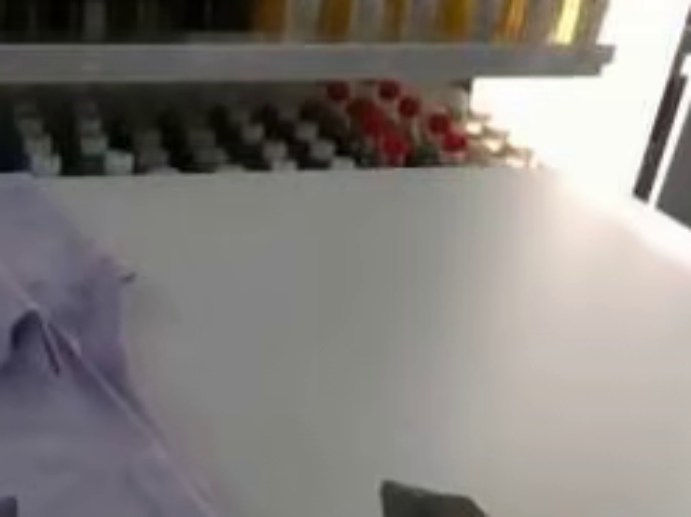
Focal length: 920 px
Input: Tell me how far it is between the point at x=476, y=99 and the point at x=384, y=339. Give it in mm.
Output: About 1246 mm, straight-line.
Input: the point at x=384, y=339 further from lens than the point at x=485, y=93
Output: No.
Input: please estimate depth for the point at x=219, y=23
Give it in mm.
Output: Estimated at 1019 mm.
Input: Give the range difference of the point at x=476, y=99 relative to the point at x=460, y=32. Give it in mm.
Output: It's 431 mm deeper.
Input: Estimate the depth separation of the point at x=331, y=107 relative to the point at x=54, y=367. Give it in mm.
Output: 992 mm farther.
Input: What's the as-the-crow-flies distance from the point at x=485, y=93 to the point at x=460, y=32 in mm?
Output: The distance is about 464 mm.
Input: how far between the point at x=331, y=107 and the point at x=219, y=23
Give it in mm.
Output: Close to 302 mm.
